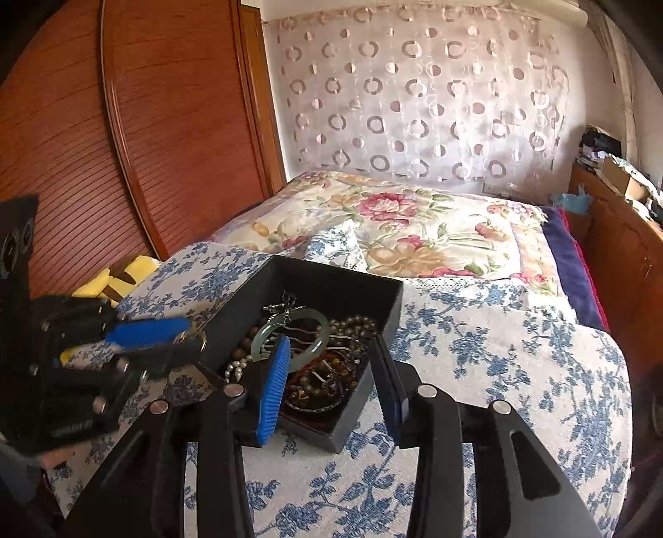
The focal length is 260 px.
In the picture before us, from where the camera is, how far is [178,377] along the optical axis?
0.207m

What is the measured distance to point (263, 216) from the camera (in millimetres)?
981

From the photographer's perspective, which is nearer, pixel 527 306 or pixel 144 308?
pixel 144 308

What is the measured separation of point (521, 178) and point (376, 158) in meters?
1.176

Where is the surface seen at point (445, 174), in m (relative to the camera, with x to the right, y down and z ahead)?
(0.890, -0.817, 1.714)

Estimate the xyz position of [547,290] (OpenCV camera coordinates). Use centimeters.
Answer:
(65.8, 3.4, 56.6)

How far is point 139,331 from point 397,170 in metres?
2.069

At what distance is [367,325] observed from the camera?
217mm

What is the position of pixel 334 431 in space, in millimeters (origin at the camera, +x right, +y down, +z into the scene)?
(2, 78, 114)

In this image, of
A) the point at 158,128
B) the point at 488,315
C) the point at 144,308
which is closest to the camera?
the point at 488,315

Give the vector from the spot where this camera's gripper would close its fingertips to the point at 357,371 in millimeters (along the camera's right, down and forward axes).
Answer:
(18, 28, 42)

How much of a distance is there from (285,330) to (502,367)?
0.199m

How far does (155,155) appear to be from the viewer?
2.250 feet

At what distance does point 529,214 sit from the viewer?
2.972 ft

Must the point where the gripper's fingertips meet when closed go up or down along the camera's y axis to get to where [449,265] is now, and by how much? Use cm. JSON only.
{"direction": "up", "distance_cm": 7.7}

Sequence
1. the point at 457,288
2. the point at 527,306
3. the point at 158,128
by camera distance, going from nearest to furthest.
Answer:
1. the point at 527,306
2. the point at 457,288
3. the point at 158,128

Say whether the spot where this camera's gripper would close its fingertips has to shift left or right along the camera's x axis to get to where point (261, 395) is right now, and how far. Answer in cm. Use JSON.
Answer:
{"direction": "left", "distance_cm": 2.4}

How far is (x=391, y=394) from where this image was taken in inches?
3.09

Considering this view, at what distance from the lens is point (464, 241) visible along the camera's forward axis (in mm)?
813

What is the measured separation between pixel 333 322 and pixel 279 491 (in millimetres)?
151

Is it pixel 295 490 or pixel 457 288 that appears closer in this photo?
pixel 295 490

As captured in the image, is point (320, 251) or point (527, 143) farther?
point (527, 143)

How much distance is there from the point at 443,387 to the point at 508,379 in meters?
0.061

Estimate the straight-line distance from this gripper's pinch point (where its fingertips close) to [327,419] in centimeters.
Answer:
7.5

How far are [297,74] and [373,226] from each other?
5.535 ft

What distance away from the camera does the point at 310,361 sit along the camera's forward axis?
179 mm

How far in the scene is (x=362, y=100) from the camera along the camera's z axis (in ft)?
5.207
